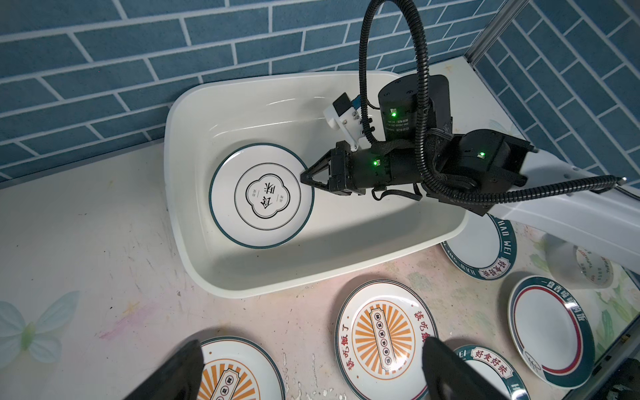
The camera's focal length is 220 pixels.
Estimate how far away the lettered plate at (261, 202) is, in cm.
40.0
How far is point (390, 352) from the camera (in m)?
0.370
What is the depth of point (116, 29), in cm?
27.8
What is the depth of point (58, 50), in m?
0.271
